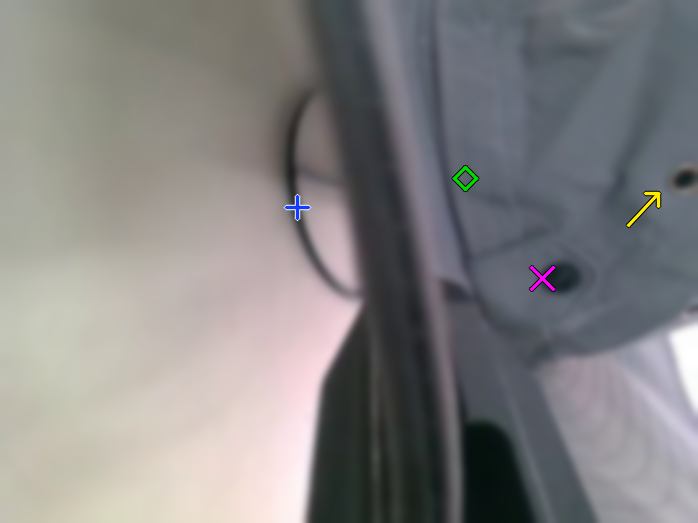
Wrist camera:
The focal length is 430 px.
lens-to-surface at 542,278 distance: 4.7 inches
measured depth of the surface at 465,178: 4.4 inches
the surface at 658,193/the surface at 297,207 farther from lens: The surface at 297,207
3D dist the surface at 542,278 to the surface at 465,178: 1.4 inches
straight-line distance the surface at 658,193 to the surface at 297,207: 6.6 inches
